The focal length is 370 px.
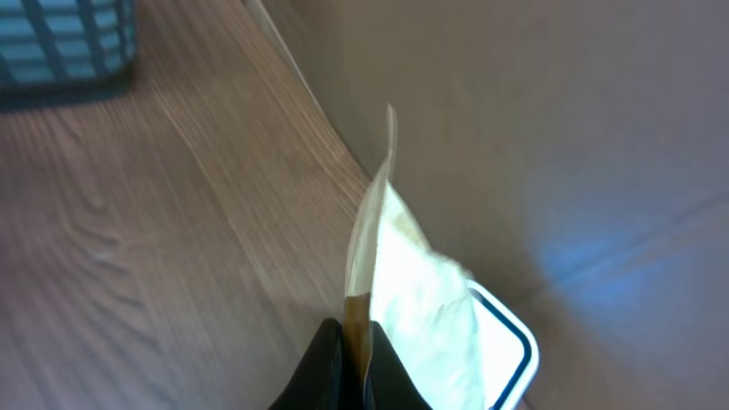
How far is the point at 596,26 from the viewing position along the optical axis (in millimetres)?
216

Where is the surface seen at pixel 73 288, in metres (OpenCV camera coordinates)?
(-0.221, 0.065, 0.281)

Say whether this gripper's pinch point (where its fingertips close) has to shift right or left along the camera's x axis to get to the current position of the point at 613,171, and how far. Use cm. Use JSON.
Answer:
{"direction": "right", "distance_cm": 15.8}

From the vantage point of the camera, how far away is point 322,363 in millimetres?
69

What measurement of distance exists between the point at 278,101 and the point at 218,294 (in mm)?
255

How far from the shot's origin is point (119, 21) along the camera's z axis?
12.94 inches

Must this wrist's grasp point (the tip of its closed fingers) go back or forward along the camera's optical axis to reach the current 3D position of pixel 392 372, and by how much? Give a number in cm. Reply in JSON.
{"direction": "back", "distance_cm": 2.9}

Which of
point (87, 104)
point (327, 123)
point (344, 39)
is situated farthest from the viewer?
point (327, 123)

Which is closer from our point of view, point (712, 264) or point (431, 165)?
point (712, 264)

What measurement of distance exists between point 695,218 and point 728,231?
0.047 ft

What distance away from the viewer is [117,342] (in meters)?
0.271

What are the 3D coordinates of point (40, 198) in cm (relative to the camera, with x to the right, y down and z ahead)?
(-27.2, -0.4, 31.0)

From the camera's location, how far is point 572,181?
0.254 meters

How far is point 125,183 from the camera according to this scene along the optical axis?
0.340 metres

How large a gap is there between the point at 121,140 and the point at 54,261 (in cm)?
13.2

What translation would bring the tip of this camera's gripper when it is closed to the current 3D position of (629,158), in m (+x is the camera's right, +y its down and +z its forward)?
(0.161, -0.062, 0.125)

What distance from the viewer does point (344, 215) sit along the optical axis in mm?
397

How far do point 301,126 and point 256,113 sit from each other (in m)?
0.055

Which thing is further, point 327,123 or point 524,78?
point 327,123

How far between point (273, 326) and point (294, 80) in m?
0.328

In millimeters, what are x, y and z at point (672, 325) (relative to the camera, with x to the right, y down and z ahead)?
(192, 75, 226)

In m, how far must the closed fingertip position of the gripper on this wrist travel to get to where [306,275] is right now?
0.257

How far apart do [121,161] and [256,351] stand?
0.223 m

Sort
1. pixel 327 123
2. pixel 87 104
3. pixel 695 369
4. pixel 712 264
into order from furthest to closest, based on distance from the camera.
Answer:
1. pixel 327 123
2. pixel 87 104
3. pixel 695 369
4. pixel 712 264

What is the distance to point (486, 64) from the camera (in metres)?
0.287

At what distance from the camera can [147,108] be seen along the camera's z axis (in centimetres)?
39.5

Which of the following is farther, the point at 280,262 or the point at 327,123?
the point at 327,123
